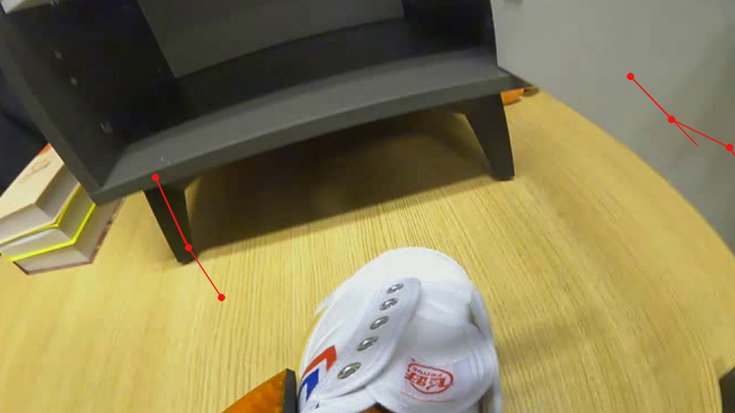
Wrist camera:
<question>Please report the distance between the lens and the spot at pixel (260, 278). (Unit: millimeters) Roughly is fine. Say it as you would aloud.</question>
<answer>Two hundred sixty-eight millimetres.</answer>
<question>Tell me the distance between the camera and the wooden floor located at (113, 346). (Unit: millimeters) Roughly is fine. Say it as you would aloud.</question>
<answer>Two hundred thirty-one millimetres.</answer>
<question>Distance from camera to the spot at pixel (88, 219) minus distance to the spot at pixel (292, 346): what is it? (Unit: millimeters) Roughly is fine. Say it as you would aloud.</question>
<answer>One hundred twelve millimetres.</answer>
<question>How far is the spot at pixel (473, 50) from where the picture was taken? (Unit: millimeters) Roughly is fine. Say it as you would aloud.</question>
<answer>Two hundred eighty millimetres.</answer>
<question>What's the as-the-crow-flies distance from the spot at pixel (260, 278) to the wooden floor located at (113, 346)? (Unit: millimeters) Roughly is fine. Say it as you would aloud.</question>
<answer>One hundred forty-nine millimetres.</answer>
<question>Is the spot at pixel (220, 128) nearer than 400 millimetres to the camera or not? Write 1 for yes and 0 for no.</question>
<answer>1</answer>
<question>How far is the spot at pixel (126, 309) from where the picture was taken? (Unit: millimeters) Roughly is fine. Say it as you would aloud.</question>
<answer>Two hundred sixty millimetres.</answer>
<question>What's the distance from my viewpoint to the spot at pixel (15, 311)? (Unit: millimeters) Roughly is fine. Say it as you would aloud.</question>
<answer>Two hundred seventy-four millimetres.</answer>
